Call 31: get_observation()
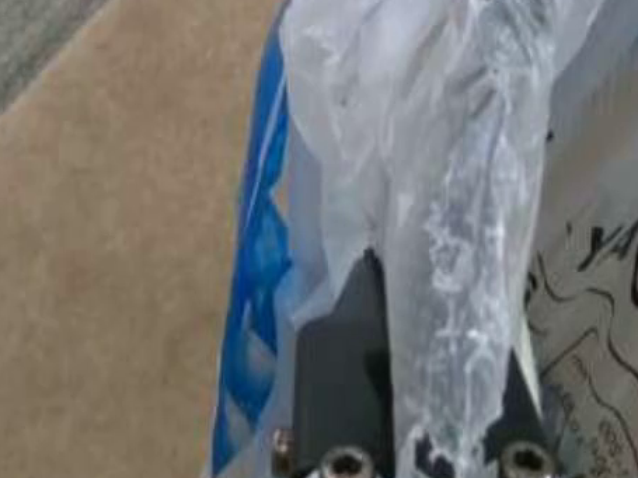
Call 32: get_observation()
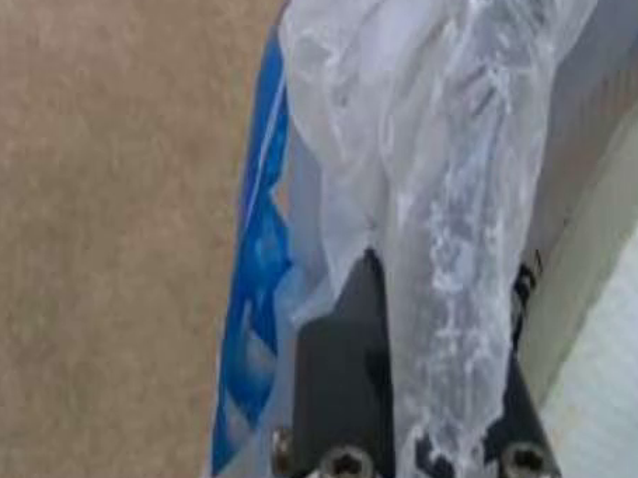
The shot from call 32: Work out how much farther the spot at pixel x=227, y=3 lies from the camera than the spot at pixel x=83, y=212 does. by 86 millimetres
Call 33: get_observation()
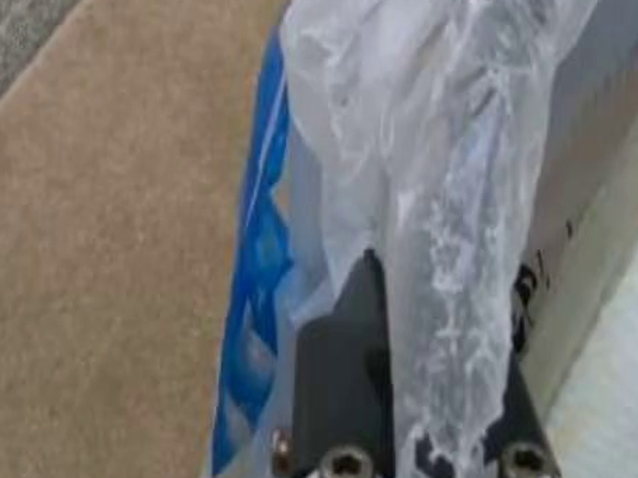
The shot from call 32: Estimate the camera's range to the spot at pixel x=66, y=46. The depth is 484 millimetres.
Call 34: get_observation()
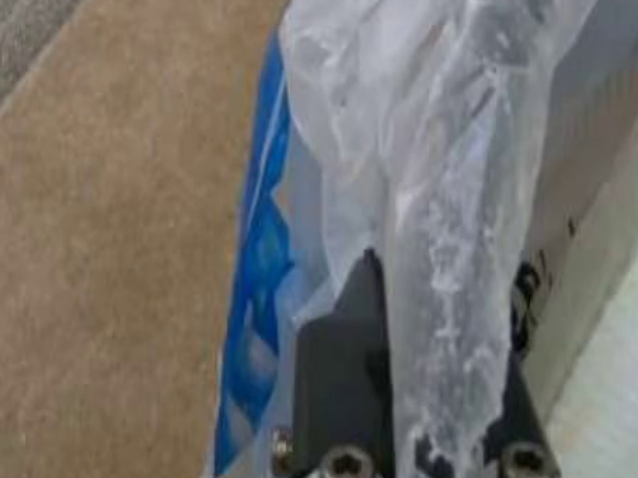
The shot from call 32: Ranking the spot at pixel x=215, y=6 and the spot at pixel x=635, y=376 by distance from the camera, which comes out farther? The spot at pixel x=215, y=6 sits farther back.
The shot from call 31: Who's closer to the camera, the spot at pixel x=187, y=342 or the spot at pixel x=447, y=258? the spot at pixel x=447, y=258
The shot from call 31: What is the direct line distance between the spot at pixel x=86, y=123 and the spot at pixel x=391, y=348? About 465 millimetres apart.
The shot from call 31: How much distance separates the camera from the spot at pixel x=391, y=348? 110 millimetres from the camera.
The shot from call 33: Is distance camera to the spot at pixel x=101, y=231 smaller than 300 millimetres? No.
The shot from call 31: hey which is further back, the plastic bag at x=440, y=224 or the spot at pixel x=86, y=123 The spot at pixel x=86, y=123, by depth.
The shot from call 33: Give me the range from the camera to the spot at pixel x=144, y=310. Maybe 460 millimetres.
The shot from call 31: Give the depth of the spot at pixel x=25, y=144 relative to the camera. It's 511 millimetres away.
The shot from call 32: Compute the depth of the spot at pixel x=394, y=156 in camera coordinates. The depth is 122 millimetres.
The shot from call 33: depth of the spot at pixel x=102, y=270 It's roughly 469 millimetres from the lens.
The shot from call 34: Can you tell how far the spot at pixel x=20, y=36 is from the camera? Its depth is about 537 millimetres.
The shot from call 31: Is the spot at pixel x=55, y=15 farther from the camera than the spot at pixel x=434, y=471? Yes.
